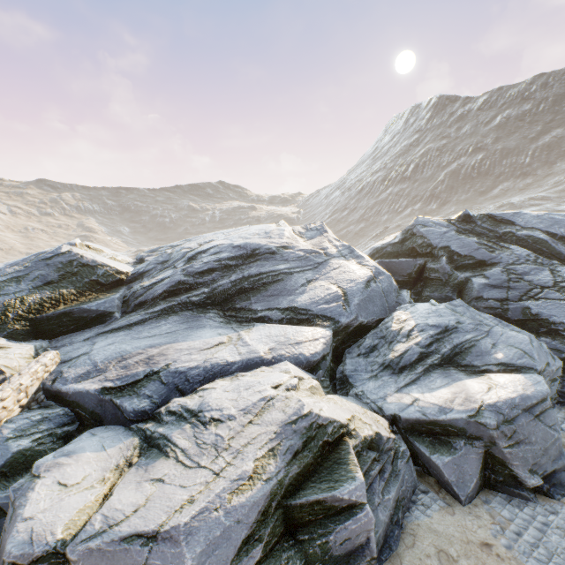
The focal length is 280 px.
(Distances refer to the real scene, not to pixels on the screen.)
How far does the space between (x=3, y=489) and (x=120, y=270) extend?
11.0 m

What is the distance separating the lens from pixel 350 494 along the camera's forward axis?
4.80 m

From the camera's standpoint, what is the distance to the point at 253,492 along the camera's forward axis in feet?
14.5

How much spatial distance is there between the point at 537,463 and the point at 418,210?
75067 mm

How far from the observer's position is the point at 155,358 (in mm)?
9172

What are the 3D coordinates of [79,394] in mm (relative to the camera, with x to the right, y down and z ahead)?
(-5978, 3295, 8336)

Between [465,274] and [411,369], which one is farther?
[465,274]

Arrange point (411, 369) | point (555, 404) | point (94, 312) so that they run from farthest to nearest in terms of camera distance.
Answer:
point (94, 312), point (555, 404), point (411, 369)

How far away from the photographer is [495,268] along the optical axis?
14.0m

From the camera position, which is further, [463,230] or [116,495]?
[463,230]

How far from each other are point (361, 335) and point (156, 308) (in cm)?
915

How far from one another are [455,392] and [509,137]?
89.7m

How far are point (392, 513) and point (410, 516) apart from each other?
26.9 inches

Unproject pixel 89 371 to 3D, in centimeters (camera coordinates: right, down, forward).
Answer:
(-630, 290, 923)

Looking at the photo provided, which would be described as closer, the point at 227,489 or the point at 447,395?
the point at 227,489

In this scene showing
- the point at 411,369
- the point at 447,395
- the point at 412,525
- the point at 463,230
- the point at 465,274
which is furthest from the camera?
the point at 463,230

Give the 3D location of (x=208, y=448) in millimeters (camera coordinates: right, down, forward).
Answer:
(-1414, 3175, 5418)

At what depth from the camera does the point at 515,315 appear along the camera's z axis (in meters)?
12.0

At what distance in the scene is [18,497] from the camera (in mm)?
5727

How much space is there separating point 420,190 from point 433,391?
268 ft

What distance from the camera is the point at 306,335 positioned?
9820 millimetres

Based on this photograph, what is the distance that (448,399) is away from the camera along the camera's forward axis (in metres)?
8.12

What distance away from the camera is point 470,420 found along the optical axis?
7.37 meters
